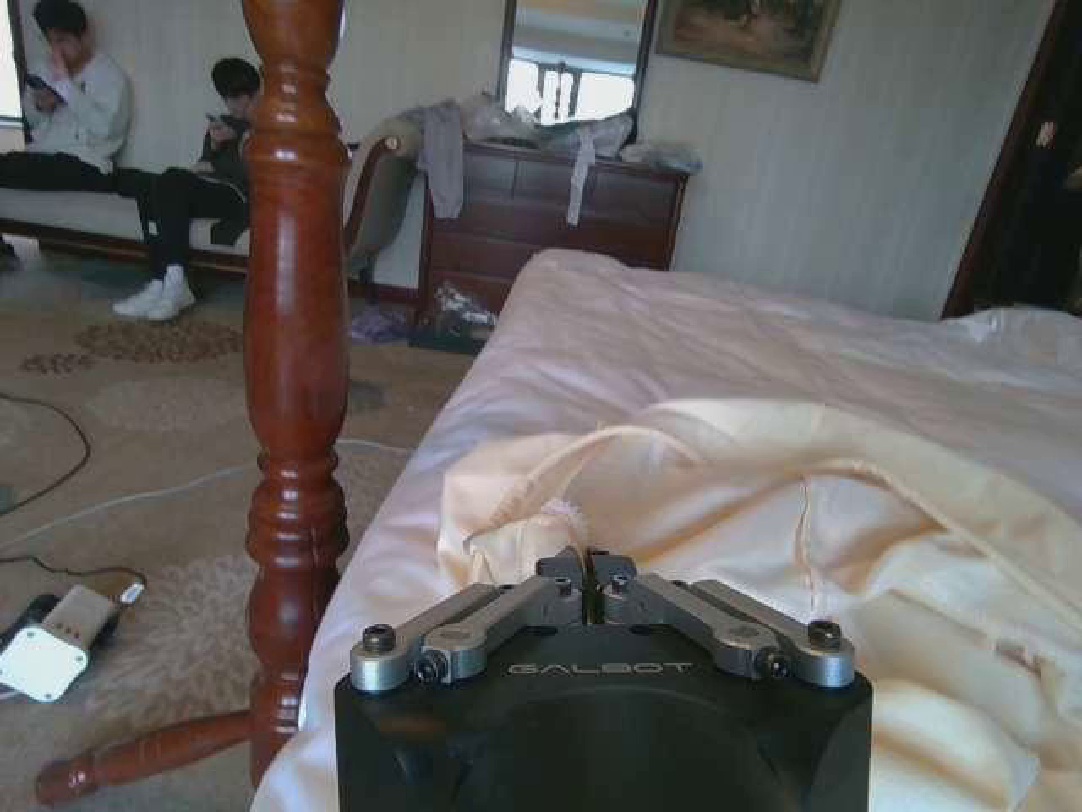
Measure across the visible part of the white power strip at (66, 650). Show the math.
True span ≈ 9.4 cm
Edges: (35, 624), (86, 666)
Span in pixels = √((86 − 35)² + (666 − 624)²) = 66 px
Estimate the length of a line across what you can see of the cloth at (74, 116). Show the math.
True span ≈ 44.1 cm
Edges: (65, 152), (88, 62)
Span in pixels = √((88 − 65)² + (152 − 62)²) = 93 px
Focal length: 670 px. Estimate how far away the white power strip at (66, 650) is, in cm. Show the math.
Depth = focal length × true span ÷ span in pixels = 670 × 9.4 ÷ 66 = 95.4 cm
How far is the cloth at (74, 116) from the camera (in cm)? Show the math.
Depth = focal length × true span ÷ span in pixels = 670 × 44.1 ÷ 93 = 317.7 cm
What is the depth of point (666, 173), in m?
2.96
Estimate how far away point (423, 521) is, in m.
0.43
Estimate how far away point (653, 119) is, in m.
3.33
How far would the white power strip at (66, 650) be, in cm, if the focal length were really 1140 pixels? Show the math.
Depth = focal length × true span ÷ span in pixels = 1140 × 9.4 ÷ 66 = 162.4 cm
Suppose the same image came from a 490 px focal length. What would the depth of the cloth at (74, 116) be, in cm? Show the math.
Depth = focal length × true span ÷ span in pixels = 490 × 44.1 ÷ 93 = 232.4 cm
